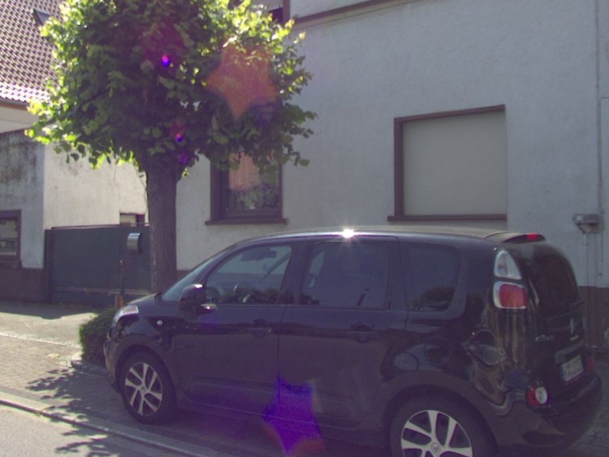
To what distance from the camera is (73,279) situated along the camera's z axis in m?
14.6

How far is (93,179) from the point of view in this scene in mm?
16331

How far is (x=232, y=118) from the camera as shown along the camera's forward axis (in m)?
8.07

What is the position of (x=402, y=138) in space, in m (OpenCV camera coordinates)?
(1.38, -1.28, 10.48)

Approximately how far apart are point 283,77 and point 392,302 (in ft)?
15.2

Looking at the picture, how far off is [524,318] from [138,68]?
5484 millimetres

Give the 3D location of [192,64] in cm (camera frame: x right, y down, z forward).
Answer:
(-133, -188, 800)

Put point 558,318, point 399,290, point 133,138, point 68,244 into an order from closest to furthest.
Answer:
point 558,318 < point 399,290 < point 133,138 < point 68,244

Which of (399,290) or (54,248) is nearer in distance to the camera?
(399,290)

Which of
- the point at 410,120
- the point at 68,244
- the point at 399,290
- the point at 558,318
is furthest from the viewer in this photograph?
the point at 68,244

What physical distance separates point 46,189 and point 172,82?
874 centimetres

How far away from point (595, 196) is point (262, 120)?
13.7 feet

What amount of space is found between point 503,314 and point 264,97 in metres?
4.46

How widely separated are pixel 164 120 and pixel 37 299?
851cm

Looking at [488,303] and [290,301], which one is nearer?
[488,303]

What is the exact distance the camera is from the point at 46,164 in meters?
15.2

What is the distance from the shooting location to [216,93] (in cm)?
806

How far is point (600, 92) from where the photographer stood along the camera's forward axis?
913 centimetres

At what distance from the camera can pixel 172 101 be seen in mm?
8271

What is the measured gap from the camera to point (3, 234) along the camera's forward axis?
52.9ft

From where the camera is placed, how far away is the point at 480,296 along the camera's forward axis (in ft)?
14.0

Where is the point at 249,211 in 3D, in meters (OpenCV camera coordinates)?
(-0.99, -0.29, 12.09)

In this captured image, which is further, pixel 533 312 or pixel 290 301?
pixel 290 301
